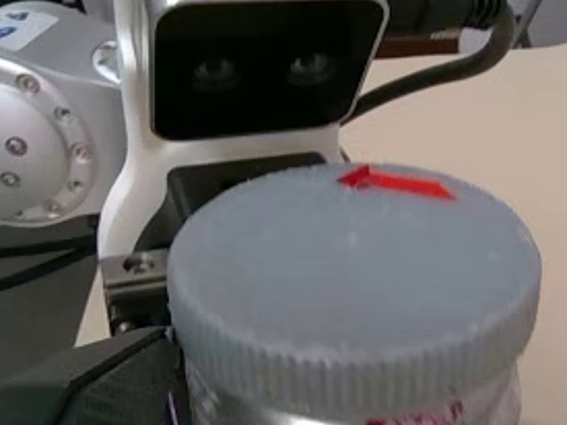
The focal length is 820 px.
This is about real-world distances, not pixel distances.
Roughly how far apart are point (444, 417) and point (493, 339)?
0.44 inches

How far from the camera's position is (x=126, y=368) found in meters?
0.088

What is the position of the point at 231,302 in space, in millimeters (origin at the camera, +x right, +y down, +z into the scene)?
(-6, 11, 96)

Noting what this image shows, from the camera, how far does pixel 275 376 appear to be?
8.9 cm

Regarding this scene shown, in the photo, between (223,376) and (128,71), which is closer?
(223,376)

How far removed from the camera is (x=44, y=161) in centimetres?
24.4

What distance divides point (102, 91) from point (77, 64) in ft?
0.036

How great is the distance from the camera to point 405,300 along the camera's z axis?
0.302ft

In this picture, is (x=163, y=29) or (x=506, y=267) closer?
(x=506, y=267)

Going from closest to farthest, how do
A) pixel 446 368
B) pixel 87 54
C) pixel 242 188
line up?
pixel 446 368 → pixel 242 188 → pixel 87 54

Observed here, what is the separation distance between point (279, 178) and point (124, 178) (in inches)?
2.84

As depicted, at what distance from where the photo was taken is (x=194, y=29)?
136mm

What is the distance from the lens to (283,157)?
175 mm

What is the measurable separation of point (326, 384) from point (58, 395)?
2.7 centimetres

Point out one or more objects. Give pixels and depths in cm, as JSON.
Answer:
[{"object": "lid", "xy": [355, 269], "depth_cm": 9.9}]

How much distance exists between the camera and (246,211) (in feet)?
0.377

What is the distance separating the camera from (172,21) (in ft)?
0.438

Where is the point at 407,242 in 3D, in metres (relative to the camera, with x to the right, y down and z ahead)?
(0.016, 0.004, 0.103)
